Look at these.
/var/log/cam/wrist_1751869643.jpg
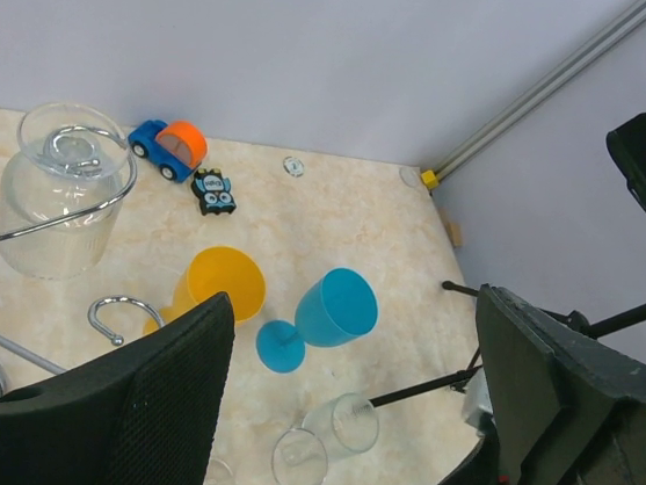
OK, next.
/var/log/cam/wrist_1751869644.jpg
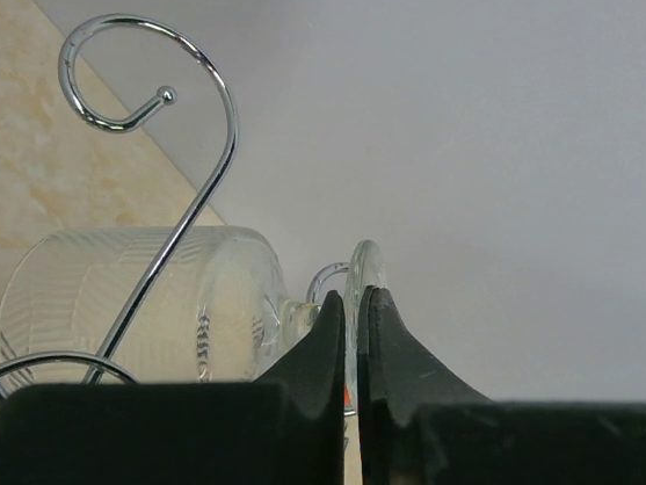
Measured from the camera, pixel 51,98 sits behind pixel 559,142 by 10.3 cm.
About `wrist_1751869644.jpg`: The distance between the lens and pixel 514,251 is 45.9 cm.
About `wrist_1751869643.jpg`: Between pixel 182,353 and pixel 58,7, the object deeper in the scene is pixel 58,7.
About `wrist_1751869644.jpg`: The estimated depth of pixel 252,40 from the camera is 43.0 cm.
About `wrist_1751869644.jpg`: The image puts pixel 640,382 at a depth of 49.6 cm.
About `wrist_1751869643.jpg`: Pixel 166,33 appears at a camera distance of 61.3 cm.
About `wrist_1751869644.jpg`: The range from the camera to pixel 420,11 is 35.9 cm.
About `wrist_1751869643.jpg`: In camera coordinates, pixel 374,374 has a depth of 76.5 cm.
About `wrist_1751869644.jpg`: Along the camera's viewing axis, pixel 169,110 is 51.6 cm out.
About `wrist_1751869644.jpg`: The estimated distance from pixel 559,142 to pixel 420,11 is 14.7 cm.
